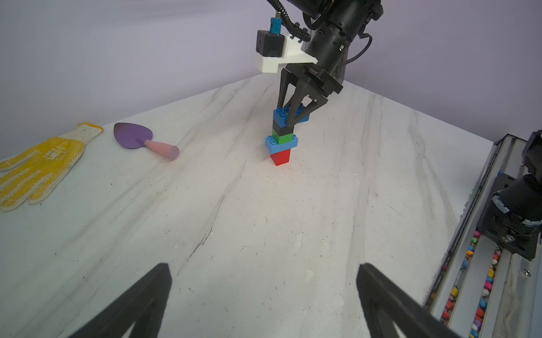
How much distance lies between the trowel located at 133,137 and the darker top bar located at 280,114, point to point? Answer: roughly 0.367 meters
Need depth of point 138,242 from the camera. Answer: Somewhere near 0.306 meters.
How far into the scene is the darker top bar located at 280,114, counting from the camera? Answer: Depth: 0.361 meters.
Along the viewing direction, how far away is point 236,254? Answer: Roughly 0.299 meters.
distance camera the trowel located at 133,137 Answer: It's 0.463 meters away.
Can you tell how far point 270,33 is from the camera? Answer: The camera is 0.252 meters from point 270,33.
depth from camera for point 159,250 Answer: I'd estimate 0.299 meters.
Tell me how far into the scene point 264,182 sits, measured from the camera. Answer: That's 0.398 meters.
